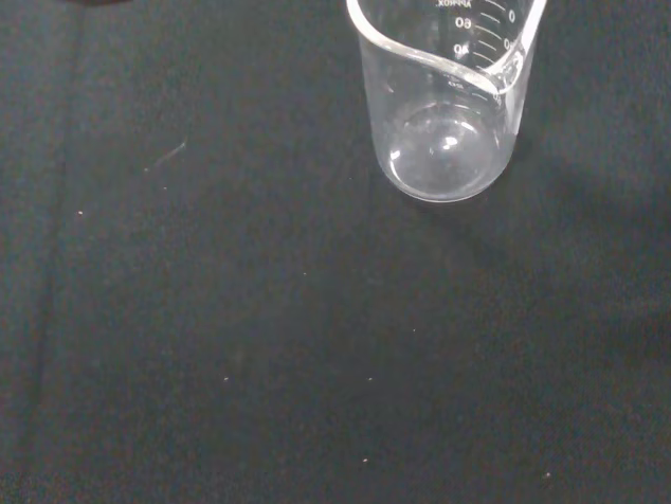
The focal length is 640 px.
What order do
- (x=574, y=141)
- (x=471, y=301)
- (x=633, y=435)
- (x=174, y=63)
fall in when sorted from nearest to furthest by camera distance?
1. (x=633, y=435)
2. (x=471, y=301)
3. (x=574, y=141)
4. (x=174, y=63)

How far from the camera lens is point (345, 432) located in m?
0.202

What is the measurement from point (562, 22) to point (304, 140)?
0.377ft

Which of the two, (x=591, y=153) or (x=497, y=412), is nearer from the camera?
(x=497, y=412)

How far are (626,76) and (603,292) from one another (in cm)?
9.0

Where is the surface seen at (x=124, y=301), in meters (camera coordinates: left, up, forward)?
(0.075, -0.018, 0.231)

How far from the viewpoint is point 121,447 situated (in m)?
0.208

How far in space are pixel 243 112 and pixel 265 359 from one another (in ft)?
0.342

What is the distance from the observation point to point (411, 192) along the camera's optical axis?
9.21 inches

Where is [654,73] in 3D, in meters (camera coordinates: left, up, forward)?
(-0.121, 0.068, 0.247)

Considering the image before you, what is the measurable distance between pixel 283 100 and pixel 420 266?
0.303ft

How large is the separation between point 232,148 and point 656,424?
17.5 centimetres

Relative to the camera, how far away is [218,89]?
26.9 centimetres

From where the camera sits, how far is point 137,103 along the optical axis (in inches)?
10.65

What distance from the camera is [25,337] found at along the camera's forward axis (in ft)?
0.753

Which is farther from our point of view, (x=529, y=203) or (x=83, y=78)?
(x=83, y=78)

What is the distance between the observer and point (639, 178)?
8.99 inches

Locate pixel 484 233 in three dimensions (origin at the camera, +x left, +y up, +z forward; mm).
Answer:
(-52, 6, 226)

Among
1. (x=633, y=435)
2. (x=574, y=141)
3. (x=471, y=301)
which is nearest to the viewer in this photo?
(x=633, y=435)

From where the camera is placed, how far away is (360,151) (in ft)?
0.812

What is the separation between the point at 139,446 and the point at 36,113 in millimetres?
151

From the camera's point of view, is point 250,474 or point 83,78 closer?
point 250,474

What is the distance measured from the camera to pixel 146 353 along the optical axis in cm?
22.2
